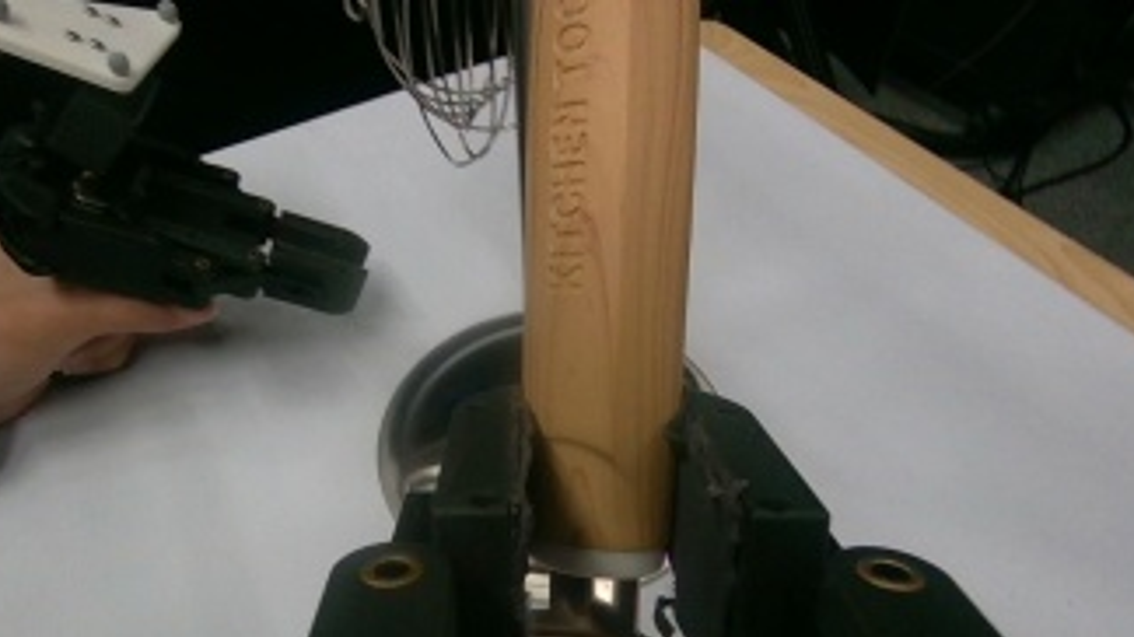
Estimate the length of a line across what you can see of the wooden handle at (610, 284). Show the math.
Real size: about 2.0 cm
Edges: (526, 281), (684, 287)
Apparent size = sqrt((684 - 526)^2 + (287 - 281)^2) = 158 px
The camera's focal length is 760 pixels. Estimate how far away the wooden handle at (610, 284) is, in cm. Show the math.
Distance from the camera = focal length * real size / apparent size = 760 * 2.0 / 158 = 9.6 cm
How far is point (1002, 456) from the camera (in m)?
0.31
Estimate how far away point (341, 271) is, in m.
0.32
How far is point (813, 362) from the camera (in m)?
0.34
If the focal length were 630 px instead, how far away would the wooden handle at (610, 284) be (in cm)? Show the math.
Distance from the camera = focal length * real size / apparent size = 630 * 2.0 / 158 = 8.0 cm
